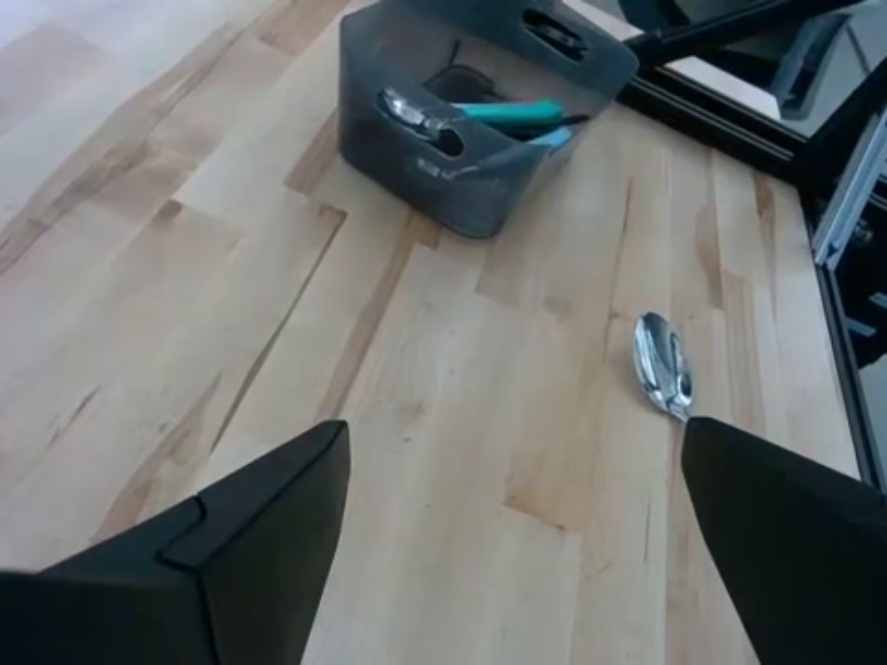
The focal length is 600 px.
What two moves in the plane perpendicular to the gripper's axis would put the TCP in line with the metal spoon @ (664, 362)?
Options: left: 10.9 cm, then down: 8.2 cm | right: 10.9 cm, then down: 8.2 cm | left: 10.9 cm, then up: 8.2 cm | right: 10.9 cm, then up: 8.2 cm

right: 10.9 cm, then down: 8.2 cm

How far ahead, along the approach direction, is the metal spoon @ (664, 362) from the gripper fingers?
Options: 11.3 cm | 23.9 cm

23.9 cm

